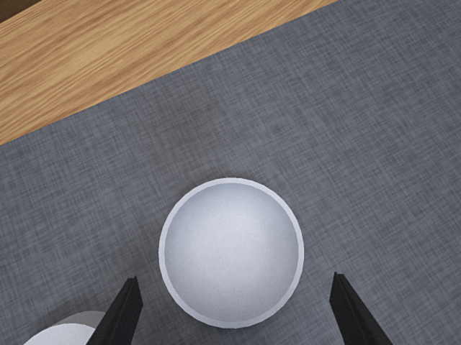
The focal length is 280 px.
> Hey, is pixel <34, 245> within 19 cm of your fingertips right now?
yes
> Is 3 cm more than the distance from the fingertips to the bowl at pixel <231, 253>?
no
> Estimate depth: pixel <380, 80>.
about 21.4 cm
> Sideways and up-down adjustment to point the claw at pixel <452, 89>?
right: 16.8 cm, up: 5.4 cm
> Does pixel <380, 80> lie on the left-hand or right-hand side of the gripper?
right
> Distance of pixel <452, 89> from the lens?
about 21.5 cm
